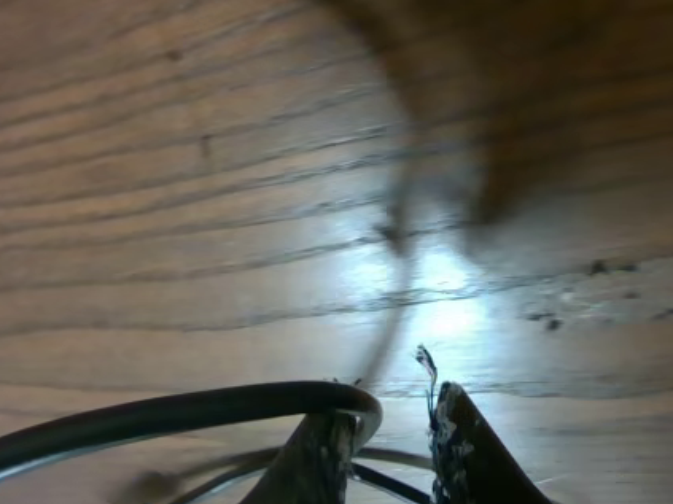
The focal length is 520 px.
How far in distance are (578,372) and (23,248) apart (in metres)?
0.144

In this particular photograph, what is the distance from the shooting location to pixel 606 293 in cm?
10.6

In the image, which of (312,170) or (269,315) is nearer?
(312,170)

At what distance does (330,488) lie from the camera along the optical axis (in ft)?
0.228

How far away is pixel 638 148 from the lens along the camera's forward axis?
0.089 metres

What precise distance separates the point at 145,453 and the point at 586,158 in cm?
16.6

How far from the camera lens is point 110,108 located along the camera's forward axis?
4.46 inches

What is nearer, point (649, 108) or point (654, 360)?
point (649, 108)

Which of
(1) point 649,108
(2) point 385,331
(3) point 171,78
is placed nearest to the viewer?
(1) point 649,108

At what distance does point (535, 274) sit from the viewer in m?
0.108

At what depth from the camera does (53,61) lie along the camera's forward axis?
11.1cm

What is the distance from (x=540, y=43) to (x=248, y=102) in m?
0.056

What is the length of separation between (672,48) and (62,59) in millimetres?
115

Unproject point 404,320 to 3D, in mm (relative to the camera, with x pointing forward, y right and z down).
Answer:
(123, 17, 16)

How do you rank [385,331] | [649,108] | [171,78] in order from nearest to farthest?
1. [649,108]
2. [171,78]
3. [385,331]

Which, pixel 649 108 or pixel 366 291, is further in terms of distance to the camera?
pixel 366 291

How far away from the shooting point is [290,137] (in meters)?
0.106

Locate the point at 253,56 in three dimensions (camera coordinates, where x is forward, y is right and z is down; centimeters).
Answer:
(9.9, -1.5, -3.7)

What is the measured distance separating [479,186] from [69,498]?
20.3 centimetres

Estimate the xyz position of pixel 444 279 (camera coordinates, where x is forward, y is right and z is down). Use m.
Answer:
(0.114, 0.024, 0.006)

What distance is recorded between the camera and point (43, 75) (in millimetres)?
113

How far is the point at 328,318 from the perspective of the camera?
0.422 ft

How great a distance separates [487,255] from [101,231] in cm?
9.3
